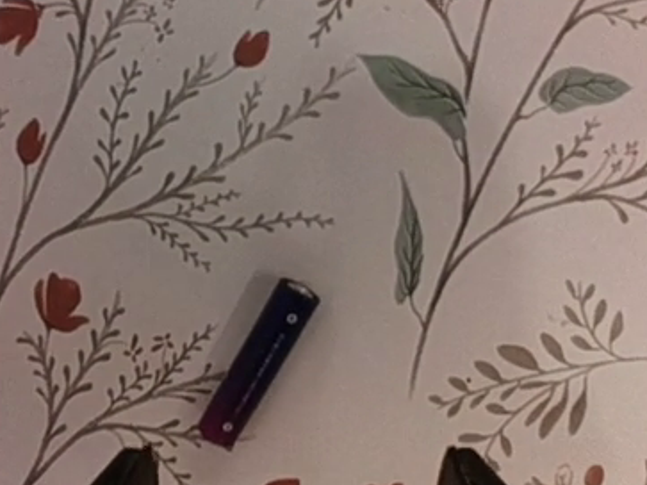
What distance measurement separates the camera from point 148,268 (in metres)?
0.143

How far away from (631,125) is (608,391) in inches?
2.59

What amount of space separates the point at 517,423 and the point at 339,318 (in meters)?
0.052

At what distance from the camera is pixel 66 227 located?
143 millimetres

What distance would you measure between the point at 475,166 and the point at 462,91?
0.017 m

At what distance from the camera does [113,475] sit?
84 mm

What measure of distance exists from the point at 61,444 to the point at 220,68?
0.359ft

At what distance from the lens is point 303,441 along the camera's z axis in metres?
0.146

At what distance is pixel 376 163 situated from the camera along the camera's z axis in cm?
13.6

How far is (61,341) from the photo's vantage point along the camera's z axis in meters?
0.147

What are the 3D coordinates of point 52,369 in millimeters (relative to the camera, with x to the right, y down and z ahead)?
(-71, 35, 148)

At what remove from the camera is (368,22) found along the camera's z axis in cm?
13.2

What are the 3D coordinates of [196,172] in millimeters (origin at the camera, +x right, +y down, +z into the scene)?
(-29, -16, 139)

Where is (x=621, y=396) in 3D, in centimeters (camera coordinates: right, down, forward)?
(7.5, 4.1, 14.0)

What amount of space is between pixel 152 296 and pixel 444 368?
7.2 cm

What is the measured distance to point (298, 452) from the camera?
5.78 inches

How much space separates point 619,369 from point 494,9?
93mm

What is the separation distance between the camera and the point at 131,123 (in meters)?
0.138
